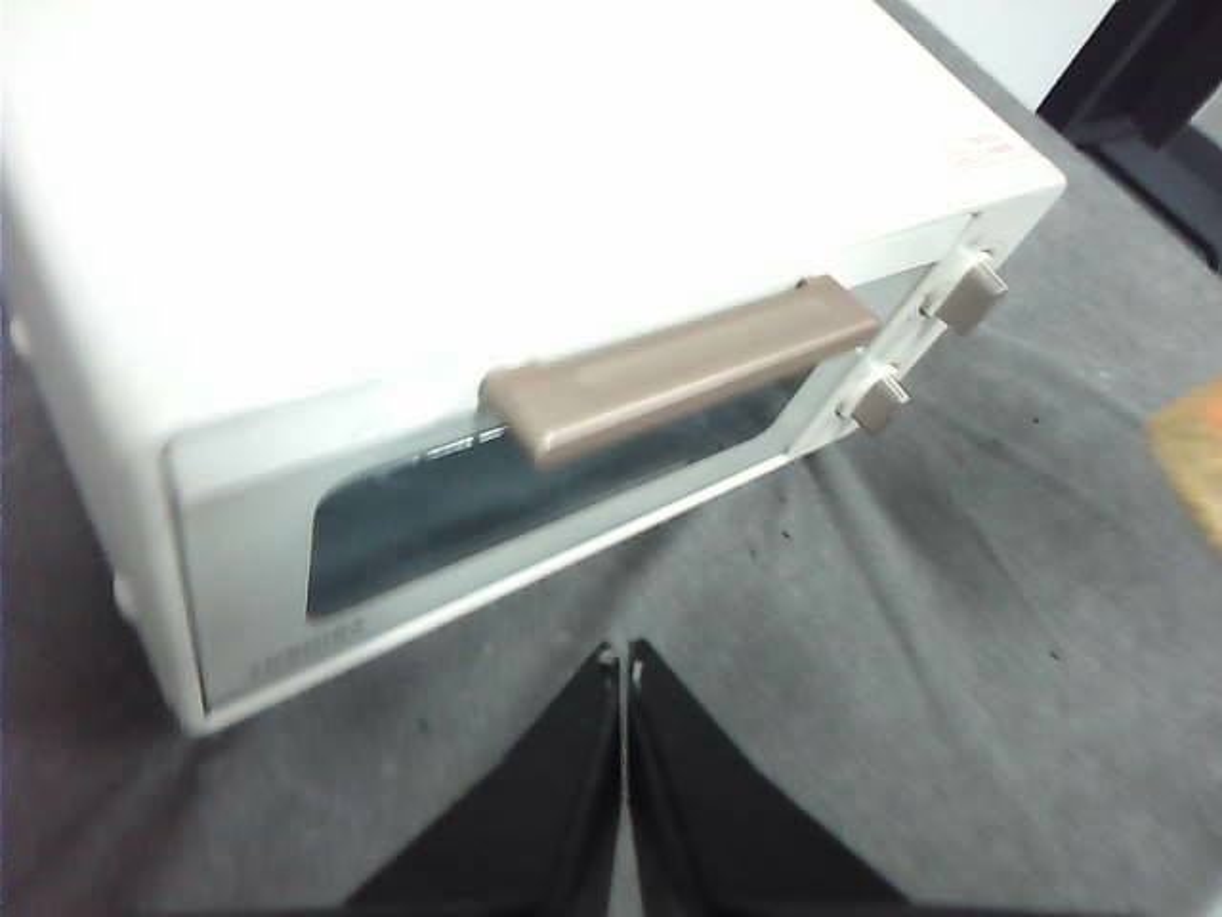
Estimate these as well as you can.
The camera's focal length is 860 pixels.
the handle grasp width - 1.0 inches
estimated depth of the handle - 9.5 inches
